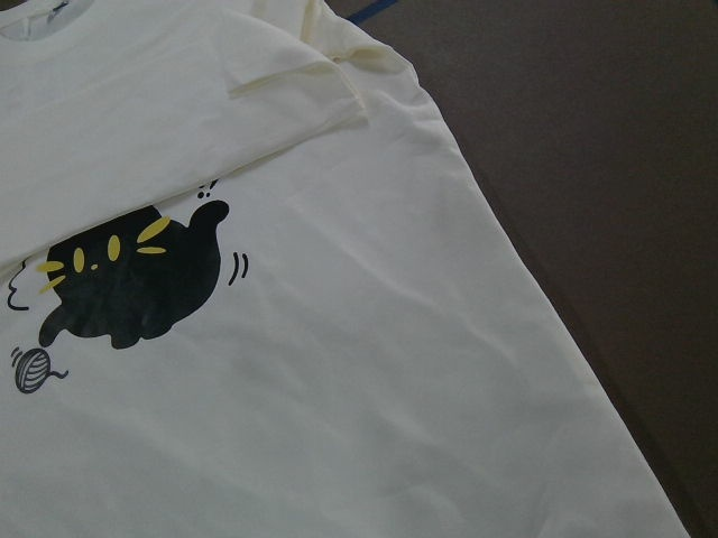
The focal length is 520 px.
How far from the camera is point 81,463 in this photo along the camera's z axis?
0.321m

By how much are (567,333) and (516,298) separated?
3.0cm

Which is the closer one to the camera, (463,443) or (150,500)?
(463,443)

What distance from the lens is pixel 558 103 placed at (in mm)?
300

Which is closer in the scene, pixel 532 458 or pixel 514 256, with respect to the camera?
pixel 532 458

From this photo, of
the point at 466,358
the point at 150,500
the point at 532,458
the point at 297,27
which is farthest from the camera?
the point at 297,27

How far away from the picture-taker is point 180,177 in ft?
1.190

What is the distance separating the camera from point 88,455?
1.055 feet

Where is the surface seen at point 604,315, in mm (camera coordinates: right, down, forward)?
(121, 24, 258)

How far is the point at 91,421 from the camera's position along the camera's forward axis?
0.328 m

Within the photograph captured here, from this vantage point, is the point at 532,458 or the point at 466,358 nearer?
the point at 532,458

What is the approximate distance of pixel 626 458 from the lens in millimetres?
233

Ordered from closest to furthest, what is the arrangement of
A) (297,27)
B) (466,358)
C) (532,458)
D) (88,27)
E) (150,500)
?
(532,458), (466,358), (150,500), (297,27), (88,27)

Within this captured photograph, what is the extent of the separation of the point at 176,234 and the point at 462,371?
8.32 inches

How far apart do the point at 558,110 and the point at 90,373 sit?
0.335 m

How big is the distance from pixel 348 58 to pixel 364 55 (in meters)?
0.012

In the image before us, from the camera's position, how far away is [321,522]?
10.52 inches

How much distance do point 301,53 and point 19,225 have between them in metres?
0.252

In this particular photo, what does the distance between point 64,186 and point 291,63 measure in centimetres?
19.9

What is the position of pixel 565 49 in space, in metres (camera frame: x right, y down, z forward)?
(0.122, -0.130, 0.308)

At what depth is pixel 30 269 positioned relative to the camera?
0.382m

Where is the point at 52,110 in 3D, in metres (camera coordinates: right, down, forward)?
(-0.257, -0.131, 0.432)

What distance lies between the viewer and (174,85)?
1.297 feet
